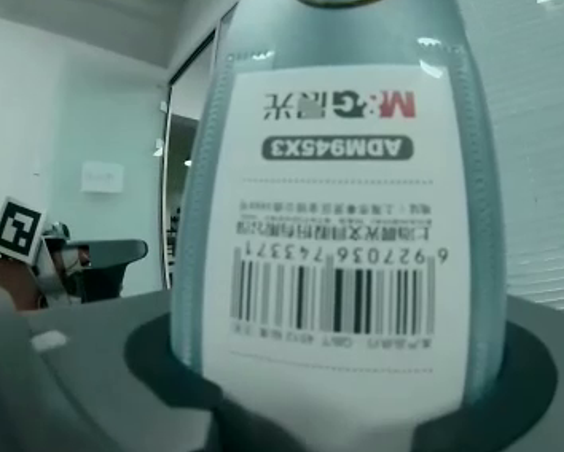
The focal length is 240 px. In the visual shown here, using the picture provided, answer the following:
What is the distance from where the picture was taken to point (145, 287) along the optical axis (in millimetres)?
1756

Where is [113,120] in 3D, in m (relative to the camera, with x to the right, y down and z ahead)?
(-1.272, -0.687, 1.546)

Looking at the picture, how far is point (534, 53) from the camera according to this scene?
219 mm

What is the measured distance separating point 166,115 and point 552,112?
2.223 metres

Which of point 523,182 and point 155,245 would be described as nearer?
point 523,182

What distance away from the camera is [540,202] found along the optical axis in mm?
286

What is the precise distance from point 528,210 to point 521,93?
23.3cm

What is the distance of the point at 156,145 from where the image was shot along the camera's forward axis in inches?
69.36

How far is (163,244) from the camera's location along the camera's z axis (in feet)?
5.993

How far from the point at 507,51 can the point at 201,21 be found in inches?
74.14

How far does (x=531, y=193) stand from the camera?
296mm

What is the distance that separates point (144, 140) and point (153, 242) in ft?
2.475

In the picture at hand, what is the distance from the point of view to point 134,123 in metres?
1.642

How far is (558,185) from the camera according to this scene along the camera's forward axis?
255 millimetres

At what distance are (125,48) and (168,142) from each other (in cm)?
92.9

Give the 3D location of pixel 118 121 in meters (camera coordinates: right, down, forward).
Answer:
(-1.243, -0.684, 1.568)

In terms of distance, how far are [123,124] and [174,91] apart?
51.7 centimetres

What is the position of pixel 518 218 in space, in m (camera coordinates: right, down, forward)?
(0.430, 0.015, 0.323)

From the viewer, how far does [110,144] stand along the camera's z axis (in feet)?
5.079
